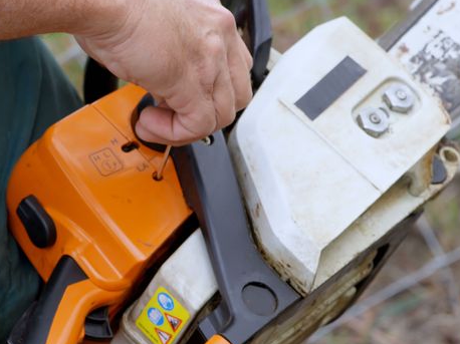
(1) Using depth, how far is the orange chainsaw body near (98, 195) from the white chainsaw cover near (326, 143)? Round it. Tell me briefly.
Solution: Roughly 0.16 m.
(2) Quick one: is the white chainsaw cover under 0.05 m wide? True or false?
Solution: false
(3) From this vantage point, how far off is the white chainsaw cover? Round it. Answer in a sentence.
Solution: It's about 1.00 m away.
